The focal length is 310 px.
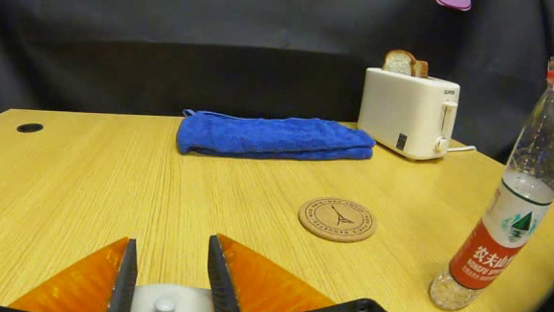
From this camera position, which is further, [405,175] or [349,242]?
[405,175]

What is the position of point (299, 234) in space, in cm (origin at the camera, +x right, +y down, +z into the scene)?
(2.6, 8.9, 30.1)

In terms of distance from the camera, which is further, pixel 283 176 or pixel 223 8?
pixel 223 8

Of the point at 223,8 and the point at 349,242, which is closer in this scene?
the point at 349,242

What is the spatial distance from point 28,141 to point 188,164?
0.935 feet

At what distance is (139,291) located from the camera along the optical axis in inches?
4.05

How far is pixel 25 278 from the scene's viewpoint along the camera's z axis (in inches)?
6.19

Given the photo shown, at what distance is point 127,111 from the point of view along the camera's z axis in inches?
24.20

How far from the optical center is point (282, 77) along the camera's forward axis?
2.126ft

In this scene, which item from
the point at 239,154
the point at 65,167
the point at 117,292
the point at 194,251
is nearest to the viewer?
the point at 117,292

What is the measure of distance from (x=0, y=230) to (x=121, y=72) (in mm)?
493

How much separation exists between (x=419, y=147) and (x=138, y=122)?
0.56 metres

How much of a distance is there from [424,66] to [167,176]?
1.743 feet

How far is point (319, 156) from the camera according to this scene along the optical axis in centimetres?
50.2

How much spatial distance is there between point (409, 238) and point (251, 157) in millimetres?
278

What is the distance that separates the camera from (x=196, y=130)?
19.45 inches

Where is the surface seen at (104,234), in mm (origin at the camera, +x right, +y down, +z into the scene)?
(-151, 87, 241)

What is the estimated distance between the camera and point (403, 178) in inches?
18.37

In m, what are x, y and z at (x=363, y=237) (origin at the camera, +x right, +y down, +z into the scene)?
(0.094, 0.096, 0.302)

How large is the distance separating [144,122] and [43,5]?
417mm

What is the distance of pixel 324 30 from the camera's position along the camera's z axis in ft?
2.04

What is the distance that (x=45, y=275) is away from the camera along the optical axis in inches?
6.69

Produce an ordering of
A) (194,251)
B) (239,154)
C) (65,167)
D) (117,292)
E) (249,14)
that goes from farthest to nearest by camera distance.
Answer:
(249,14) → (239,154) → (65,167) → (194,251) → (117,292)
